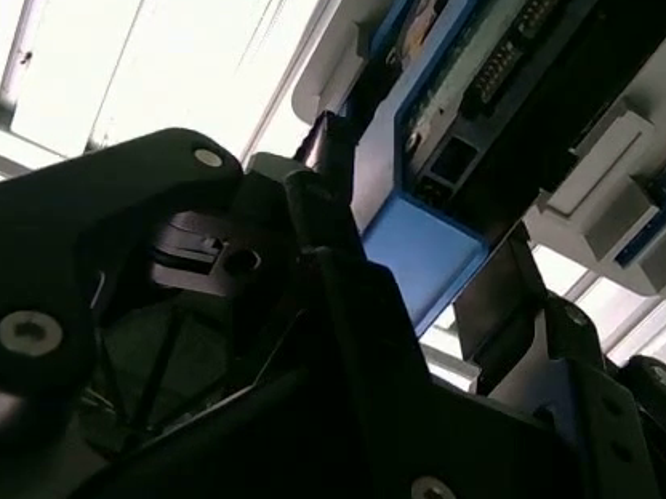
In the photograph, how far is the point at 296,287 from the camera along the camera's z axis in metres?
0.10

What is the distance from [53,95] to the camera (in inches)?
10.93

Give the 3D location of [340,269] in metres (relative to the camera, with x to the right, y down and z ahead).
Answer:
(0.001, 0.003, 0.094)

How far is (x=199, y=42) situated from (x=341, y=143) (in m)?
0.14

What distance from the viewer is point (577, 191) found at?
27.4 centimetres

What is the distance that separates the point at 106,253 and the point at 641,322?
316 millimetres

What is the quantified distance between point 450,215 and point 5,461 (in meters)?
0.08

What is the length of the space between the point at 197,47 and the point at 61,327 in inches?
8.50

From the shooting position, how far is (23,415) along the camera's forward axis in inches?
2.49

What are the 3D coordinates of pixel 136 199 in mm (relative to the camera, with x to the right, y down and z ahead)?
(-28, -7, 92)

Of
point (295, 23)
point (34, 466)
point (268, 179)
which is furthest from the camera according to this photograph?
point (295, 23)

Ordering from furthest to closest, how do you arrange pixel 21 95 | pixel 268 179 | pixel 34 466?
pixel 21 95 > pixel 268 179 > pixel 34 466

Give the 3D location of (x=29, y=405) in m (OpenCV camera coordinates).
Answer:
(-0.029, 0.015, 0.063)

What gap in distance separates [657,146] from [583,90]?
0.19 metres

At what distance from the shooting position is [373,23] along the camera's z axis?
0.25 metres

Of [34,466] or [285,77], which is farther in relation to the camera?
[285,77]

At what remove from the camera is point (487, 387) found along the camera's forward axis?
0.13m

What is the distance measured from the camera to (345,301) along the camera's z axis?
0.09 meters

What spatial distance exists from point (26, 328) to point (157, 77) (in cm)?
22.4

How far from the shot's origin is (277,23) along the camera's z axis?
255 mm

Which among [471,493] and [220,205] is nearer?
[471,493]

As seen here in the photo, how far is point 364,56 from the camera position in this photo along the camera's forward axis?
0.24m

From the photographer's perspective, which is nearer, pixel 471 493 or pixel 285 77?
pixel 471 493
